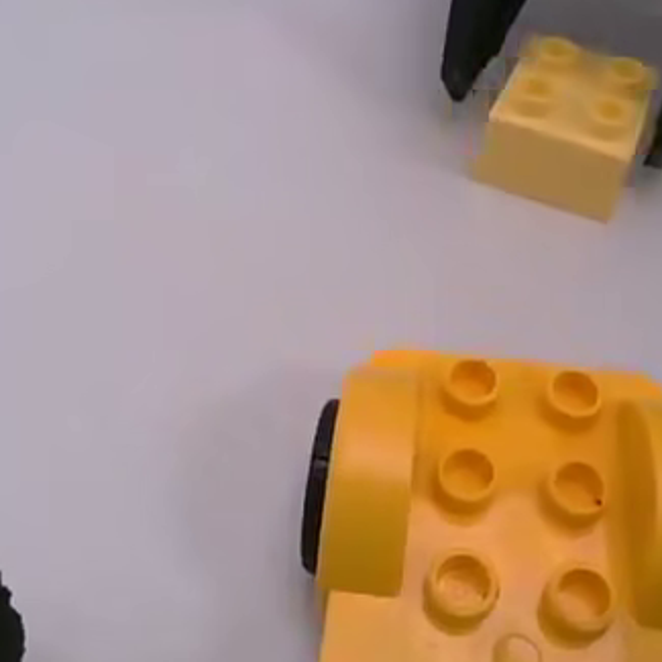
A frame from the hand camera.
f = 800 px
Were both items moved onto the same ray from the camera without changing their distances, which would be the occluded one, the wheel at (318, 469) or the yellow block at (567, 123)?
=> the yellow block
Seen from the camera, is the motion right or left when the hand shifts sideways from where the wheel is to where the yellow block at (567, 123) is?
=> right
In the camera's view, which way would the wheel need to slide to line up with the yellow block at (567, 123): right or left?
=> right
